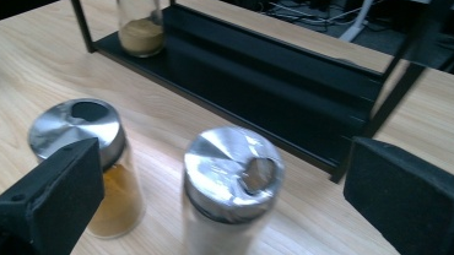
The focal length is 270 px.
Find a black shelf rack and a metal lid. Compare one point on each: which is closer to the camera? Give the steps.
Black shelf rack: at (292, 93), depth ≈ 33.1 cm
Metal lid: at (234, 164), depth ≈ 14.1 cm
Comparison: 14.1 < 33.1
Closer to the camera: metal lid
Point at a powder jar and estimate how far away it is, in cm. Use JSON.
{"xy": [82, 119], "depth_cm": 15.3}
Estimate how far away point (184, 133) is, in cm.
28.9
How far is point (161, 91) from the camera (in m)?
0.339
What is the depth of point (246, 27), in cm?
47.3
